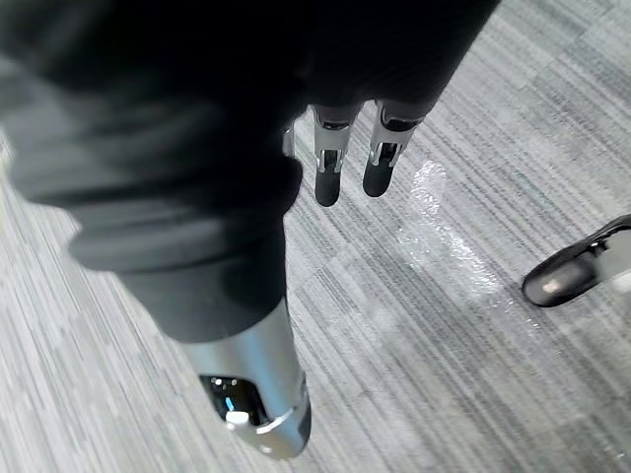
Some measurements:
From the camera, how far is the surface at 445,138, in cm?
About 53.2 centimeters
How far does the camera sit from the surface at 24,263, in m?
About 1.183 meters
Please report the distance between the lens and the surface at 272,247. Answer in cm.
About 6.1 centimeters
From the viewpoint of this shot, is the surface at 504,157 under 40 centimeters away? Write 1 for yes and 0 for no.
0
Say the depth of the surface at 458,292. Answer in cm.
About 50.7 centimeters
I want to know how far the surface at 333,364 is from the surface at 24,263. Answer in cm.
About 133.6 centimeters
